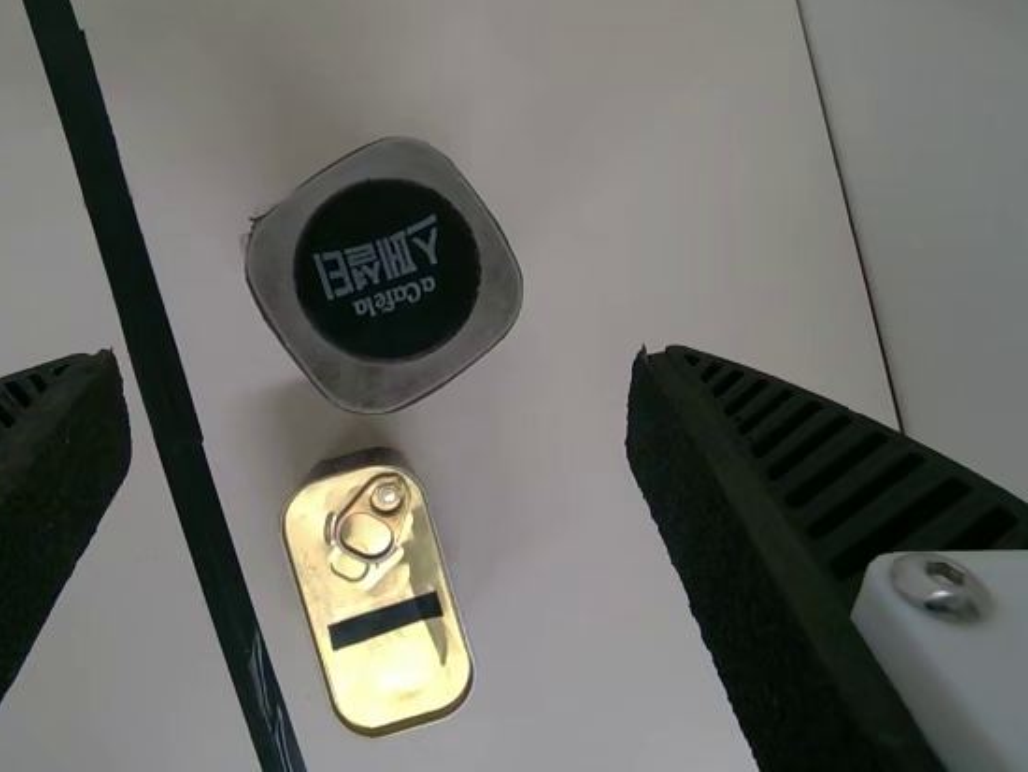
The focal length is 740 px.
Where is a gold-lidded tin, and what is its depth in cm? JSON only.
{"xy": [378, 599], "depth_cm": 27.5}
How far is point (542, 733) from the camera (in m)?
0.328
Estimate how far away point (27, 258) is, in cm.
30.4
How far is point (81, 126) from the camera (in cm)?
30.4
